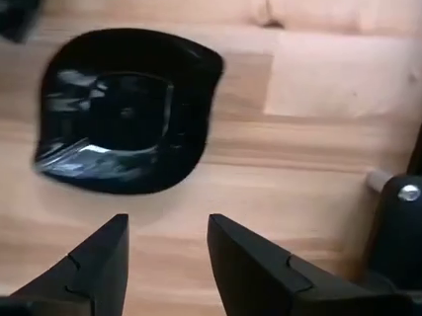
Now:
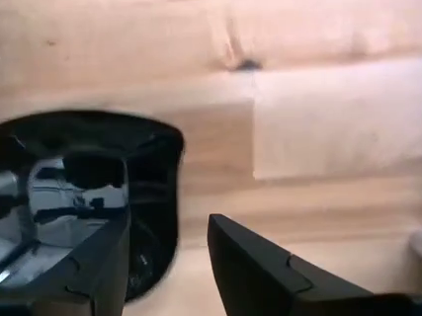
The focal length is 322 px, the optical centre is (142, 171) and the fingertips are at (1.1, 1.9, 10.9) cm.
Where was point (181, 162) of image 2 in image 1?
[217, 89]
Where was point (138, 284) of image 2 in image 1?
[161, 182]
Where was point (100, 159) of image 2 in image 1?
[152, 80]
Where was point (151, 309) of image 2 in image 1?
[168, 208]
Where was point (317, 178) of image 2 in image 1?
[309, 119]
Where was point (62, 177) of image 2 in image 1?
[120, 90]
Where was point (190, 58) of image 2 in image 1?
[232, 11]
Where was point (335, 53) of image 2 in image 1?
[337, 25]
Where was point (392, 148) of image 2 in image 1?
[365, 104]
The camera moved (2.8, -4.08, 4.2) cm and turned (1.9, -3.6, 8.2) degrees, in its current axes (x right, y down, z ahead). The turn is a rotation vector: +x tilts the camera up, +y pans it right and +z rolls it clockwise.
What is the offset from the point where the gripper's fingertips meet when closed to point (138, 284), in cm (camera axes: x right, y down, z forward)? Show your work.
Match in image 1: (161, 182)
Lens distortion: small
Corrected for the turn = (161, 182) rotated by (-1.9, 3.6, -8.2) degrees = (184, 188)
Disparity in y = 188 − 284 = -96 px
Pixels from centre = 188 − 171 = 17 px
Depth = (focal length × move down − pixels from centre × move ahead) / disparity = (322 × (-4.08) − 17 × 4.2) / (-96) = (-1313.76 − 71.4) / (-96) = -1385.16 / (-96) = 14.4 cm
Right of the camera = (x − centre x) × depth / focal length = (138 − 142) × 14.4 / 322 = -0.2 cm
Down from the camera = (y − centre y) × depth / focal length = (284 − 171) × 14.4 / 322 = 5.1 cm
Offset = (right, down, depth) − fingertips = (-0.2, 5.1, 14.4) − (1.1, 1.9, 10.9) = (-1.3, 3.2, 3.5) cm
Would closing now pinch that exact spot? no
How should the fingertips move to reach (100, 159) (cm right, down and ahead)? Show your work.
Match in image 1: (152, 80)
Lens distortion: small
Corrected for the turn = (152, 80) rotated by (-1.9, 3.6, -8.2) degrees = (160, 89)
Disparity in y = 89 − 159 = -70 px
Pixels from centre = 89 − 171 = -82 px
Depth = (focal length × move down − pixels from centre × move ahead) / disparity = (322 × (-4.08) − (-82) × 4.2) / (-70) = (-1313.76 − (-344.4)) / (-70) = -969.36 / (-70) = 13.8 cm
Right of the camera = (x − centre x) × depth / focal length = (100 − 142) × 13.8 / 322 = -1.8 cm
Down from the camera = (y − centre y) × depth / focal length = (159 − 171) × 13.8 / 322 = -0.5 cm
Offset = (right, down, depth) − fingertips = (-1.8, -0.5, 13.8) − (1.1, 1.9, 10.9) = (-2.9, -2.4, 2.9) cm
Would closing now pinch that exact spot? no
